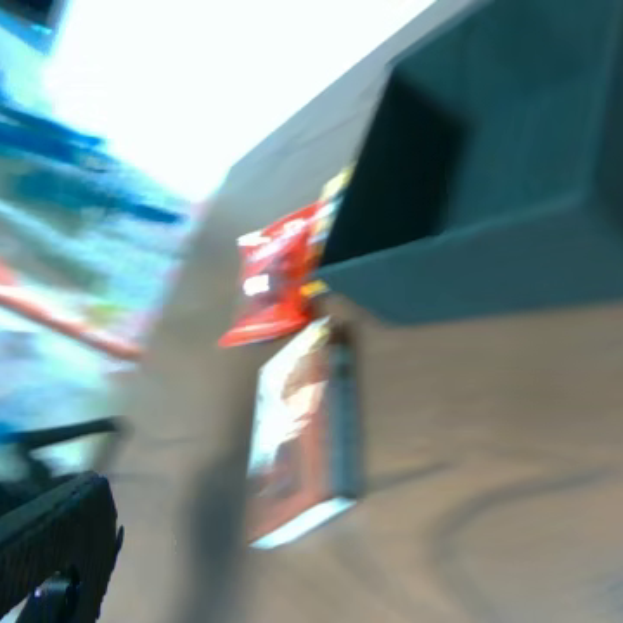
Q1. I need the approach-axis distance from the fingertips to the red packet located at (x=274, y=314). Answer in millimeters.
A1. Looks like 377 mm.

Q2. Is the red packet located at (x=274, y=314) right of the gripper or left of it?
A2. The red packet located at (x=274, y=314)? left.

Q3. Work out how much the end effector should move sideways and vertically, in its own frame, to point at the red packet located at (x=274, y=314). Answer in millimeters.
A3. It's 95 mm to the left and 139 mm down.

